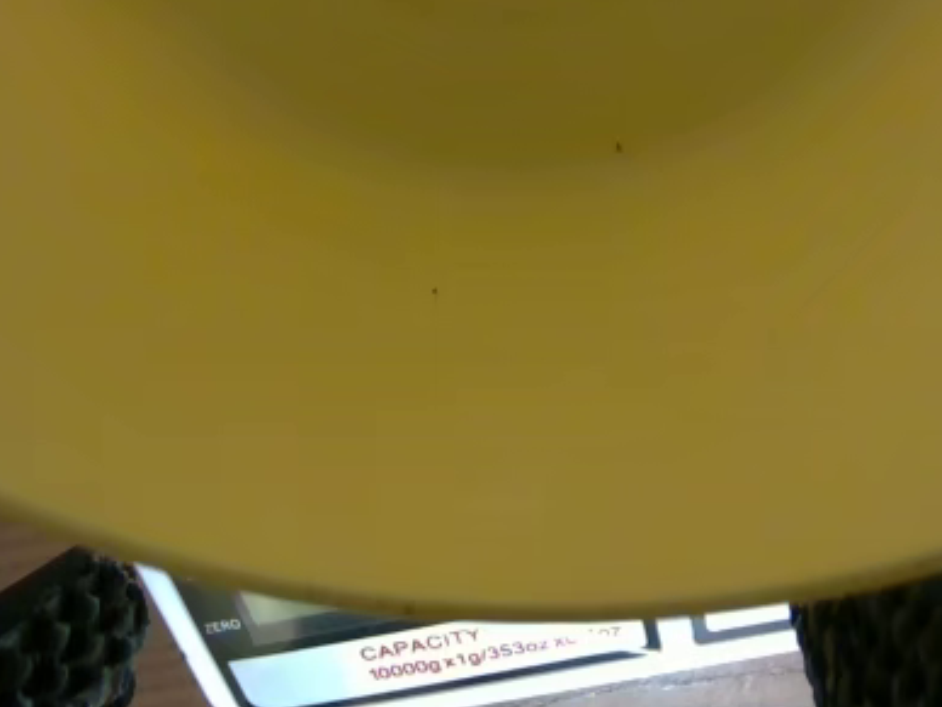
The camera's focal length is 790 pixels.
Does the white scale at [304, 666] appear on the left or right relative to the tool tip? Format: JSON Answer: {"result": "left"}
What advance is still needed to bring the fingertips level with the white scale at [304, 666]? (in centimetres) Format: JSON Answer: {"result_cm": 1.4}
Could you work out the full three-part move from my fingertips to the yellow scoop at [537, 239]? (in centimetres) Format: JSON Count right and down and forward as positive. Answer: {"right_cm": 0.7, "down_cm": -4.8, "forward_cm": -1.1}
